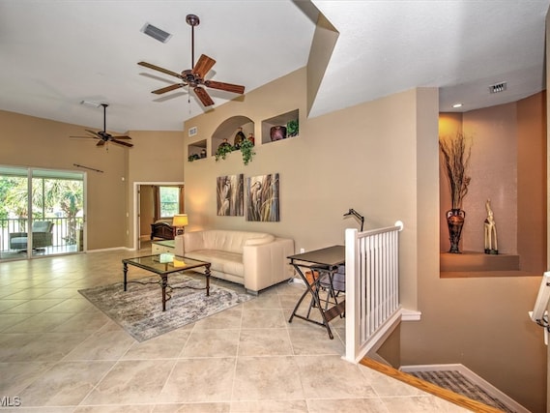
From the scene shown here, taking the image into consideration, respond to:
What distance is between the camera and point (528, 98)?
369 cm

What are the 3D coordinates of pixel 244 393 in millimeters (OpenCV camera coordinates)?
(-219, 1289, 1708)

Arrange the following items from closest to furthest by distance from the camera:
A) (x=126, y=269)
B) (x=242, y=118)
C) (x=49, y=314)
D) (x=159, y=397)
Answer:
1. (x=159, y=397)
2. (x=49, y=314)
3. (x=126, y=269)
4. (x=242, y=118)

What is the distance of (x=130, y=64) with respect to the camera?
380 cm

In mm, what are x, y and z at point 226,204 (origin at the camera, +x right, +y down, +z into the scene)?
(-1067, -42, 5346)

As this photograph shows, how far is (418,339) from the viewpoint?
10.2ft

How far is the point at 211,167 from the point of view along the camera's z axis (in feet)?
18.9

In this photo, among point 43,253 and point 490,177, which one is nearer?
point 490,177

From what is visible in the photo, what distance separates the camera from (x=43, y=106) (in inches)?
208

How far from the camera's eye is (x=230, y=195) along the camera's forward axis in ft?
17.3

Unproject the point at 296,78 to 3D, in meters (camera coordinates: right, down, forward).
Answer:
(0.34, -2.12, 4.15)

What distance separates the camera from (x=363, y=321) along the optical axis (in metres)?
2.29

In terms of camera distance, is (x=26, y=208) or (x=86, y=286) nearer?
(x=86, y=286)

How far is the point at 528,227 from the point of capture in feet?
12.3

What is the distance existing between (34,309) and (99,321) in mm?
1041

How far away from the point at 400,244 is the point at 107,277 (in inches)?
190

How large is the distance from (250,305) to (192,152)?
462cm

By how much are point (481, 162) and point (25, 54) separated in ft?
23.3

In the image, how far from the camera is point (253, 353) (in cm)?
216

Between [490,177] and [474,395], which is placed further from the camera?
[490,177]

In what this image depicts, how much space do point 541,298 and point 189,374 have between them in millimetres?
2442

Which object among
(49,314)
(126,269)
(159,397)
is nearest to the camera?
(159,397)

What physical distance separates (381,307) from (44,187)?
7.91 metres
